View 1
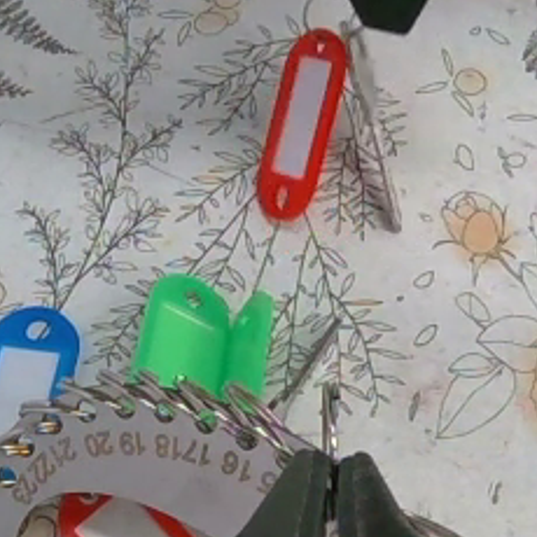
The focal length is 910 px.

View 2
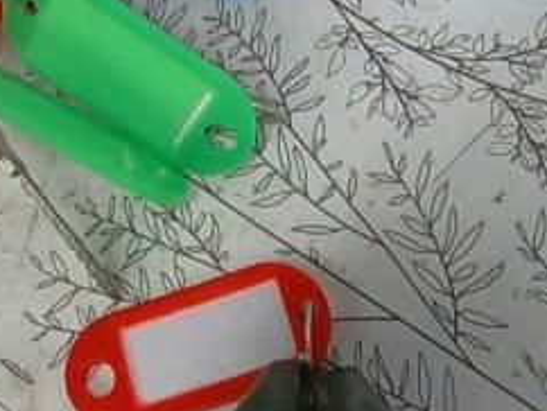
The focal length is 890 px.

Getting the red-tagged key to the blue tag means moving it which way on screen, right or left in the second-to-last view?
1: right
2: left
2
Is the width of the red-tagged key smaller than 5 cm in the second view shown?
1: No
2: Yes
2
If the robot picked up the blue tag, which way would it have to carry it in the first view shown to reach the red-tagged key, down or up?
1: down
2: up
2
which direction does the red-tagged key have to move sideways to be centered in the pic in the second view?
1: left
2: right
2
